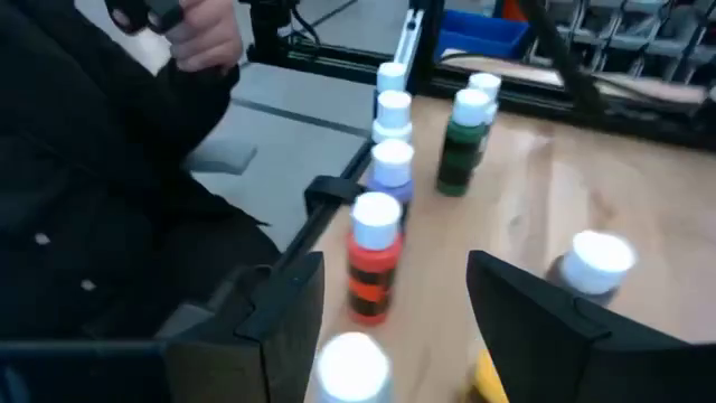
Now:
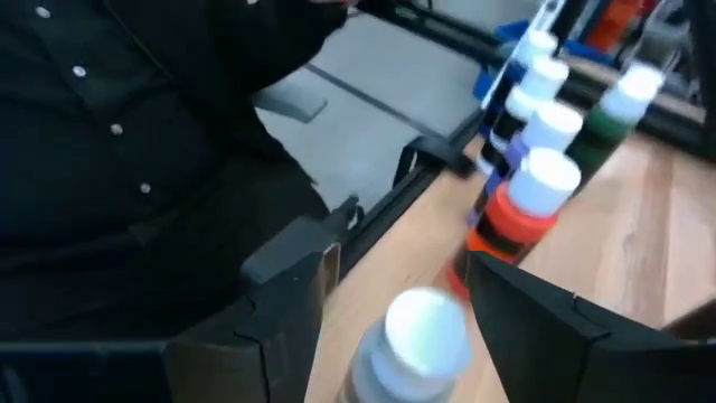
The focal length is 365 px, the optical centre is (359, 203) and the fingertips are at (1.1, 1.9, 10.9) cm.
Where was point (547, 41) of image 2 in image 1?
[398, 70]
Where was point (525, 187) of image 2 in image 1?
[362, 231]
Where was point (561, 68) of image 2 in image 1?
[404, 97]
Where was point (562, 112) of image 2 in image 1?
[400, 145]
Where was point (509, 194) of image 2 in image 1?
[356, 237]
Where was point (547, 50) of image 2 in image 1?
[399, 78]
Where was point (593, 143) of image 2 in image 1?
[458, 150]
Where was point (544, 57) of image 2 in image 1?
[389, 91]
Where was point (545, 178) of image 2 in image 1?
[370, 222]
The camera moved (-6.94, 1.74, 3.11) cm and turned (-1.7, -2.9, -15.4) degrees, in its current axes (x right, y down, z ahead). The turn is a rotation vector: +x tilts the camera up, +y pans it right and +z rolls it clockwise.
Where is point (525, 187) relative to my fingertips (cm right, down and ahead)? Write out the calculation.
Match in image 1: (362, 231)
Lens distortion: small
With the camera's turn undone = (362, 231) rotated by (1.7, 2.9, 15.4) degrees = (374, 223)
Disparity in x = 374 − 525 = -151 px
Pixels from centre = 374 − 359 = 15 px
Depth = (focal length × move right − pixels from centre × move ahead) / disparity = (365 × (-6.94) − 15 × 3.11) / (-151) = (-2533.1 − 46.65) / (-151) = -2579.75 / (-151) = 17.1 cm
Right of the camera = (x − centre x) × depth / focal length = (525 − 359) × 17.1 / 365 = 7.8 cm
Down from the camera = (y − centre y) × depth / focal length = (187 − 203) × 17.1 / 365 = -0.7 cm
From the fingertips = (right, down, depth) − fingertips = (7.8, -0.7, 17.1) − (1.1, 1.9, 10.9) = (6.7, -2.6, 6.2) cm
Between the fingers? no
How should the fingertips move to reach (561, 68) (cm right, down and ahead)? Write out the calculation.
Match in image 1: (404, 97)
Lens distortion: small
With the camera's turn undone = (404, 97) rotated by (1.7, 2.9, 15.4) degrees = (452, 103)
Disparity in x = 452 − 561 = -109 px
Pixels from centre = 452 − 359 = 93 px
Depth = (focal length × move right − pixels from centre × move ahead) / disparity = (365 × (-6.94) − 93 × 3.11) / (-109) = (-2533.1 − 289.23) / (-109) = -2822.33 / (-109) = 25.9 cm
Right of the camera ≈ 14.5 cm
Down from the camera ≈ -9.6 cm
From the fingertips = (right, down, depth) − fingertips = (14.5, -9.6, 25.9) − (1.1, 1.9, 10.9) = (13.4, -11.5, 15.0) cm
Between the fingers? no
